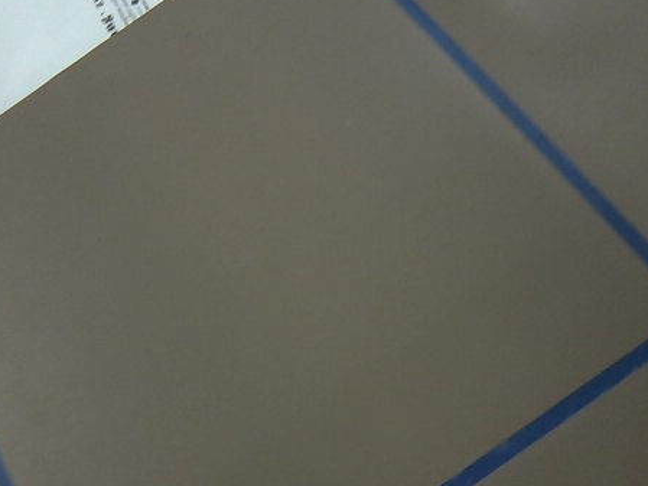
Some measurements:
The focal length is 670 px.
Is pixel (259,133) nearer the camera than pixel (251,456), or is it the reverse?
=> Pixel (251,456).
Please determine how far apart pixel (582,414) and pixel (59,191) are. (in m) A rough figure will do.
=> 0.37 m.
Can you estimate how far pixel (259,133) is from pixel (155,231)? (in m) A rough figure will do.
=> 0.10 m.
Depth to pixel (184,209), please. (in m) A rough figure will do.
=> 0.46 m.
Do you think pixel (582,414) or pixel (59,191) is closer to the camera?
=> Pixel (582,414).
